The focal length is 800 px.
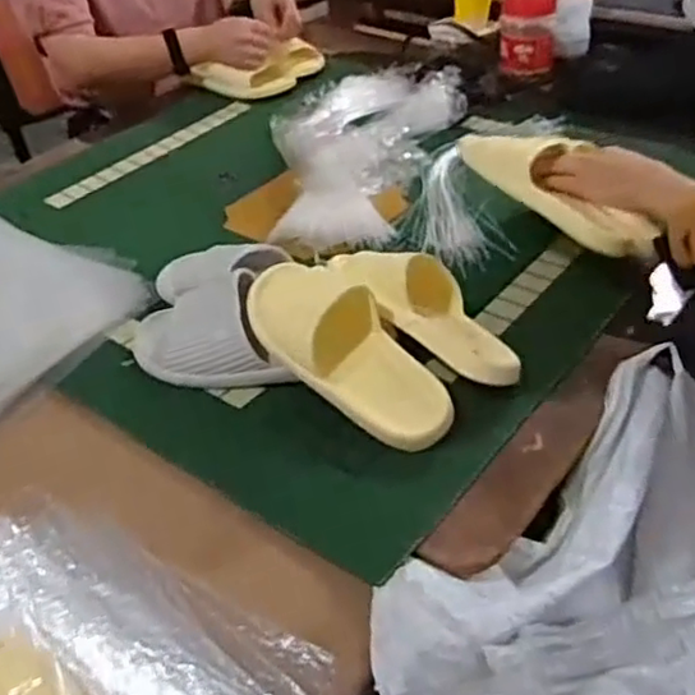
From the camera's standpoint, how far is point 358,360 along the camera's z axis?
2.572ft

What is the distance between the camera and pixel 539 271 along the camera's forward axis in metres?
0.99

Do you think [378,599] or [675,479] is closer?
[378,599]

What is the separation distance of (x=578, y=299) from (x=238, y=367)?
1.381 ft

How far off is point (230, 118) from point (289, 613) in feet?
3.27

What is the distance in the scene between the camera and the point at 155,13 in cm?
159.3

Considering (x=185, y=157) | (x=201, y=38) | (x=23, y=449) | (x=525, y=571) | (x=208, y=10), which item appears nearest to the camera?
(x=525, y=571)

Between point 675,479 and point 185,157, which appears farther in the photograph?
point 185,157

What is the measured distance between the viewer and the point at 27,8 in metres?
1.44

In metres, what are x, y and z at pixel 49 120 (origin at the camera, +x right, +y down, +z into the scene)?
(-0.725, -0.551, 1.948)

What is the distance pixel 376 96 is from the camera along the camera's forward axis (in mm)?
1370

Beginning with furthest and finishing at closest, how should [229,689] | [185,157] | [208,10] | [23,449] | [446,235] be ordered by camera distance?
[208,10], [185,157], [446,235], [23,449], [229,689]

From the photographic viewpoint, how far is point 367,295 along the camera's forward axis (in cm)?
80.7

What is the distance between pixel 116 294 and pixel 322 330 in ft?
1.13

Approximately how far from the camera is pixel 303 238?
1.06m

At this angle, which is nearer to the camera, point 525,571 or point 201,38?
point 525,571

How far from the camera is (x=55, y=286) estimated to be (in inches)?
39.86

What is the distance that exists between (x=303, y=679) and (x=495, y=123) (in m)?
0.99

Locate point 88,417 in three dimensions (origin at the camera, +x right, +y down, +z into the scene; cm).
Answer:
(-26.9, 7.3, 83.1)

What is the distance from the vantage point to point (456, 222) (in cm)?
108.0

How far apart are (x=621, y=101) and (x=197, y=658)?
120.0 centimetres

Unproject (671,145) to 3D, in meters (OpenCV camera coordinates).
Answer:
(0.501, -0.313, 1.232)

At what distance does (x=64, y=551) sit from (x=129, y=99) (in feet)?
3.79
